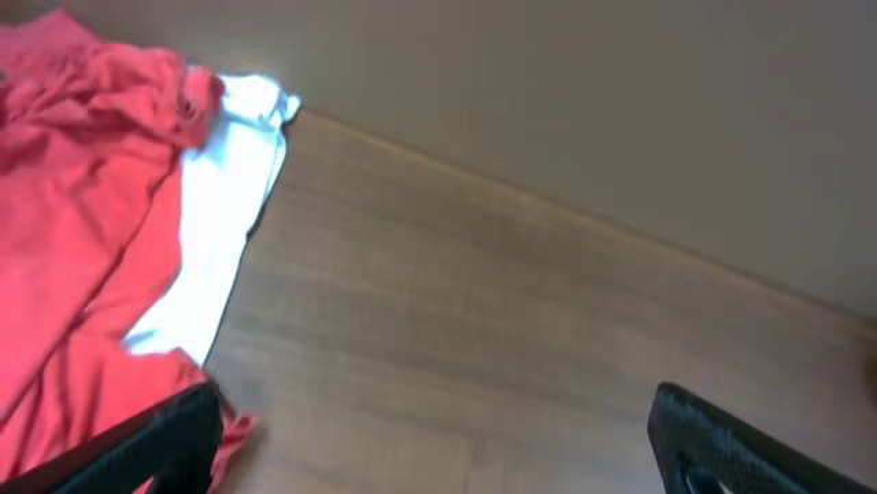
* **fingertip plane to the pale blue garment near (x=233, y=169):** 0.312 meters.
* **the pale blue garment horizontal side vs hand:** Left.
